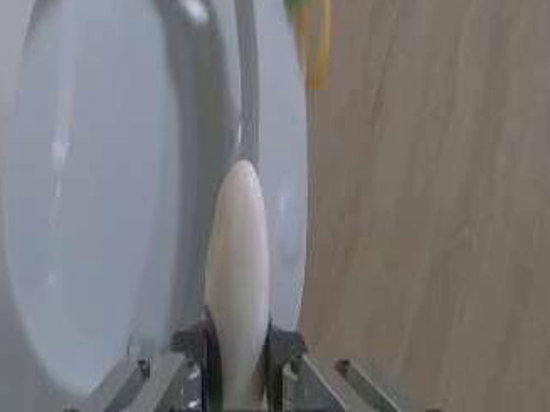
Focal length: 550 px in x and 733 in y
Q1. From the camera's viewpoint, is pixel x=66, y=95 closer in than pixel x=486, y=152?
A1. Yep.

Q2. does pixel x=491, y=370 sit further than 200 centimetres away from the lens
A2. Nope.

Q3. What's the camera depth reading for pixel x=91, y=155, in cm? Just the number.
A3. 40.3

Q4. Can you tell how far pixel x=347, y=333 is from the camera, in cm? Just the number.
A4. 79.1

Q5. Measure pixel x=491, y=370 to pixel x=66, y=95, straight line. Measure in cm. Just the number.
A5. 54.8

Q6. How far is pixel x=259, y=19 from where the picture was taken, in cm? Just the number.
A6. 44.4

